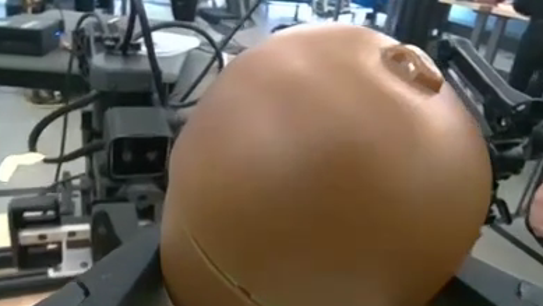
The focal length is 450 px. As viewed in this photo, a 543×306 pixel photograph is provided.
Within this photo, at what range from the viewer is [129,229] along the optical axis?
1.019 feet

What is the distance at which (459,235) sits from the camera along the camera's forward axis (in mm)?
72

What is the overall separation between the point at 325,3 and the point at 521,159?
4.580 metres

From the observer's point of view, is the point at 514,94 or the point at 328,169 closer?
the point at 328,169

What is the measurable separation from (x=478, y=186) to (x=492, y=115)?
0.747 m

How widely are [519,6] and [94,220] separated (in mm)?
3528

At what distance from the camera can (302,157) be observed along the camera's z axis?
67mm

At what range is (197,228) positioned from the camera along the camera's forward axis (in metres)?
0.074

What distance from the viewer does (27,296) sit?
49.8 cm

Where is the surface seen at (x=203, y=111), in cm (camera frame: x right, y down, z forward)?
(-1.2, -0.7, 7.9)

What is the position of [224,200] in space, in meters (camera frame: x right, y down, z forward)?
(-0.008, 0.008, 0.071)

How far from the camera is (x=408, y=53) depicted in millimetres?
75

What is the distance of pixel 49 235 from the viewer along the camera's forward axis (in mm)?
312

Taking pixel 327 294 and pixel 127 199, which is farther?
pixel 127 199

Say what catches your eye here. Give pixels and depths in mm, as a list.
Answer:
- kiwi (328, 193): 67 mm

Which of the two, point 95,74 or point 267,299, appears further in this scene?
point 95,74

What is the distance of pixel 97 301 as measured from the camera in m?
0.066

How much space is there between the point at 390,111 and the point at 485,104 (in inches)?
30.42
